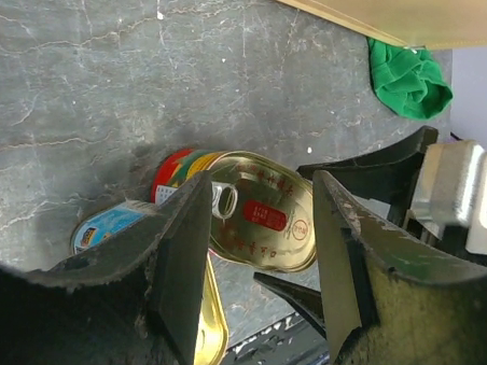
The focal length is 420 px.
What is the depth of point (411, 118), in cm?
60.5
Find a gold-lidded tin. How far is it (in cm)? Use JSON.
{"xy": [266, 235], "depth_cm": 28.8}
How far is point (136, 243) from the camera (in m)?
0.086
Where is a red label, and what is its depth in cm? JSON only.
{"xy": [259, 213], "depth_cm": 28.1}
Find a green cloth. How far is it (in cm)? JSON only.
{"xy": [407, 81], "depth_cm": 51.5}
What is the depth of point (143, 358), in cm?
6.7
